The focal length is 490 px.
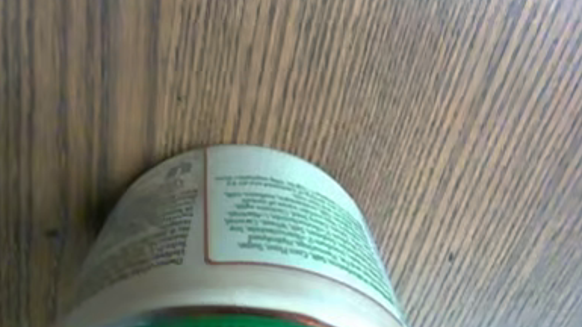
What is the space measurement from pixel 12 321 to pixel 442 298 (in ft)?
0.405

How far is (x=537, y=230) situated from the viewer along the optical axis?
0.132 metres

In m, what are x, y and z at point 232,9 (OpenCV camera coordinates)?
(-0.013, -0.032, 0.103)

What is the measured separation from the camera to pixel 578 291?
0.465 feet

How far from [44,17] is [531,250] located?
0.432 ft

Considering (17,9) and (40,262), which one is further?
(40,262)

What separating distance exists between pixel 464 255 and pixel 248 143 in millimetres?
66

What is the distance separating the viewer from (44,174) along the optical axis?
0.115 m

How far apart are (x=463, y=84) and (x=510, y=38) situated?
0.013m

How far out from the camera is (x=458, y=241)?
132 mm

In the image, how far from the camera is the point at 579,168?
0.125 m

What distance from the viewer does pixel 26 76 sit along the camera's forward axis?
105mm

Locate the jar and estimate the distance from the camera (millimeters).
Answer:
(247, 249), 72 millimeters

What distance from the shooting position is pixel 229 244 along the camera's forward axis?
73 mm

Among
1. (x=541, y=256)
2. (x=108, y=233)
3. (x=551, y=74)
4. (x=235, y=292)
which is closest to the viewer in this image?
(x=235, y=292)

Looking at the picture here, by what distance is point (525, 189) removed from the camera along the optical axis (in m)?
0.127

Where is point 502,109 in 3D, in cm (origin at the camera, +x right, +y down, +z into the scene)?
(4.8, -1.2, 11.7)

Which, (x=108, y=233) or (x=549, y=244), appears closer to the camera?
(x=108, y=233)
